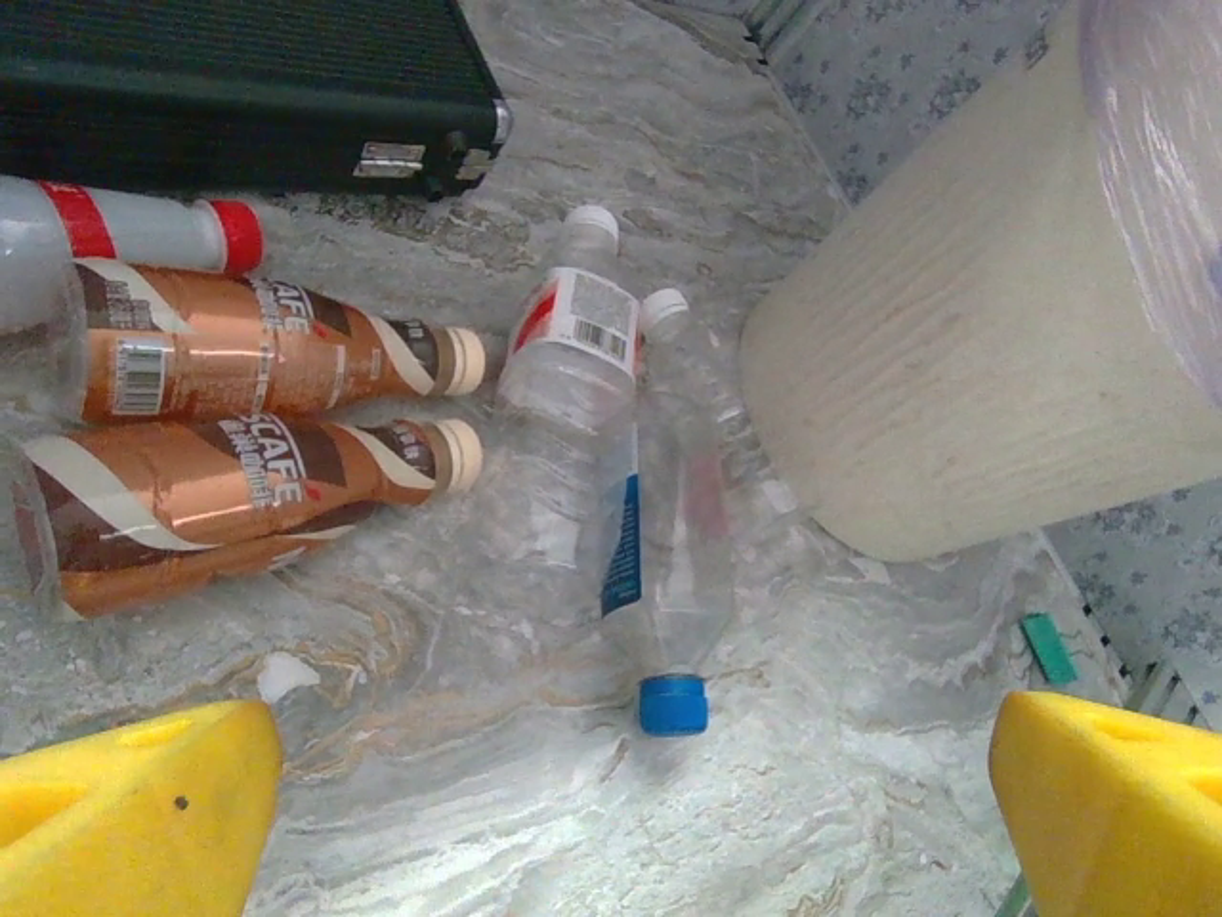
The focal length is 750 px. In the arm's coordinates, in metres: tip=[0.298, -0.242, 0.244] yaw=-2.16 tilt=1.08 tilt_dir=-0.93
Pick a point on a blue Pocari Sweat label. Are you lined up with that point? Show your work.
Blue Pocari Sweat label: pixel (621, 587)
Where the gripper would land if lowered vertically: (284, 842)
Gap right in the picture ≈ 0.118 m
Gap up in the picture ≈ 0.108 m
Picture right, in the arm's axes = (cos(yaw), sin(yaw)) = (cos(-2.16), sin(-2.16)) = (-0.556, -0.831)
Picture up, in the arm's axes = (-sin(yaw), cos(yaw)) = (0.831, -0.556)
Move = gap right × picture right + gap up × picture up = 0.118 × (-0.556, -0.831) + 0.108 × (0.831, -0.556) = (0.024, -0.158) m
Goal = tip + move = (0.298, -0.242) + (0.024, -0.158) = (0.322, -0.400) m
Distance to move = √(0.024² + (-0.158)²) = 0.160 m
Lined up (within 0.02 m)? 0.160 ≥ 0.02, so no
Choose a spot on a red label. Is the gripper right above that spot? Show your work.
Red label: pixel (83, 220)
Where the gripper would land if lowered vertically: (284, 842)
Gap right in the picture ≈ -0.121 m
Gap up in the picture ≈ 0.191 m
Picture right, in the arm's axes = (cos(yaw), sin(yaw)) = (cos(-2.16), sin(-2.16)) = (-0.556, -0.831)
Picture up, in the arm's axes = (-sin(yaw), cos(yaw)) = (0.831, -0.556)
Move = gap right × picture right + gap up × picture up = -0.121 × (-0.556, -0.831) + 0.191 × (0.831, -0.556) = (0.226, -0.006) m
Goal = tip + move = (0.298, -0.242) + (0.226, -0.006) = (0.524, -0.248) m
Distance to move = √(0.226² + (-0.006)²) = 0.226 m
Lined up (within 0.02 m)? 0.226 ≥ 0.02, so no
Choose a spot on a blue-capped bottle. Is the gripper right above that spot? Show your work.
Blue-capped bottle: pixel (669, 591)
Where the gripper would land if lowered vertically: (284, 842)
Gap right in the picture ≈ 0.135 m
Gap up in the picture ≈ 0.105 m
Picture right, in the arm's axes = (cos(yaw), sin(yaw)) = (cos(-2.16), sin(-2.16)) = (-0.556, -0.831)
Picture up, in the arm's axes = (-sin(yaw), cos(yaw)) = (0.831, -0.556)
Move = gap right × picture right + gap up × picture up = 0.135 × (-0.556, -0.831) + 0.105 × (0.831, -0.556) = (0.012, -0.171) m
Goal = tip + move = (0.298, -0.242) + (0.012, -0.171) = (0.310, -0.413) m
Distance to move = √(0.012² + (-0.171)²) = 0.171 m
Lined up (within 0.02 m)? 0.171 ≥ 0.02, so no
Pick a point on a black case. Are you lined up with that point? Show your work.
Black case: pixel (350, 96)
Where the gripper would land if lowered vertically: (284, 842)
Gap right in the picture ≈ -0.050 m, after correcting for the viewing angle (in raw pixels, the point is right of the landing spot)
Gap up in the picture ≈ 0.290 m
Picture right, in the arm's axes = (cos(yaw), sin(yaw)) = (cos(-2.16), sin(-2.16)) = (-0.556, -0.831)
Picture up, in the arm's axes = (-sin(yaw), cos(yaw)) = (0.831, -0.556)
Move = gap right × picture right + gap up × picture up = -0.050 × (-0.556, -0.831) + 0.290 × (0.831, -0.556) = (0.269, -0.120) m
Goal = tip + move = (0.298, -0.242) + (0.269, -0.120) = (0.567, -0.362) m
Distance to move = √(0.269² + (-0.120)²) = 0.295 m
Lined up (within 0.02 m)? 0.295 ≥ 0.02, so no
